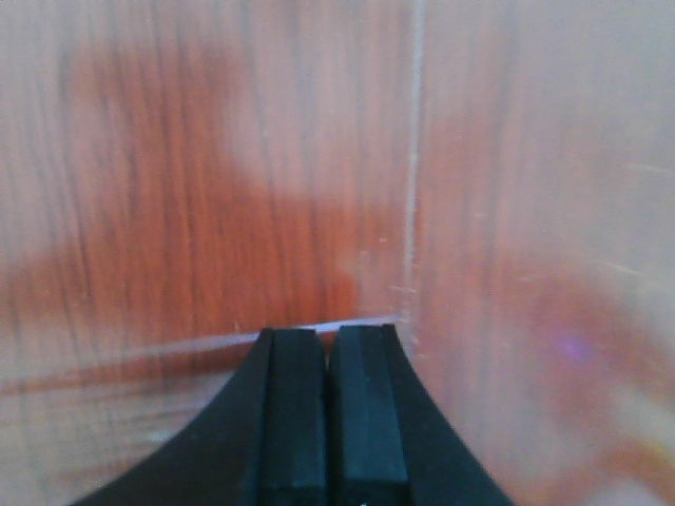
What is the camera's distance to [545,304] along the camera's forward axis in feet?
0.445

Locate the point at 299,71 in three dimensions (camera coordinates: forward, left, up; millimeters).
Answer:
(104, 5, 32)

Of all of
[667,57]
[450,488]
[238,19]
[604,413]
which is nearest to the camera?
[450,488]

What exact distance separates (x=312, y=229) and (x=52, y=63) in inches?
2.32

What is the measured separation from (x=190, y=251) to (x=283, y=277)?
0.070ft

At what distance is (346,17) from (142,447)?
4.27 inches

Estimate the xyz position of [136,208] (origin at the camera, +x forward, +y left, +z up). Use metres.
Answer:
(0.107, 0.039, 0.005)

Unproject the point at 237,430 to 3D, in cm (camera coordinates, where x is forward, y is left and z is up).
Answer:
(7.1, 1.2, -2.7)

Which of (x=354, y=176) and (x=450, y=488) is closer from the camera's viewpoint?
(x=450, y=488)

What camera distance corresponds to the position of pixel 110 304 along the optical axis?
0.113 metres

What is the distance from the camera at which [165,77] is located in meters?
0.100

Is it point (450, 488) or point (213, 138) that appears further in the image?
point (213, 138)

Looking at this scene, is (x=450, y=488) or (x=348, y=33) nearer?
(x=450, y=488)

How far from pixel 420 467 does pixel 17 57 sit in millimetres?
95

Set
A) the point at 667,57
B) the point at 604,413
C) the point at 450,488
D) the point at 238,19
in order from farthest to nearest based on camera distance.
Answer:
the point at 604,413, the point at 667,57, the point at 238,19, the point at 450,488

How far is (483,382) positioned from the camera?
0.462ft

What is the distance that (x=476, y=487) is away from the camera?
0.208 ft

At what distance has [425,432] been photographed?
7.4cm

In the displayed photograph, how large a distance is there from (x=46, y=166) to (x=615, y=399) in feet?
0.521

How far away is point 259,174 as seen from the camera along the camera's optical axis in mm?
109

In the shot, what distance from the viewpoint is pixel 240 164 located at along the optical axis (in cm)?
10.8

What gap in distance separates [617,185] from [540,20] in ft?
0.150

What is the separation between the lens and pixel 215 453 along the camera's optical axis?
0.065 metres
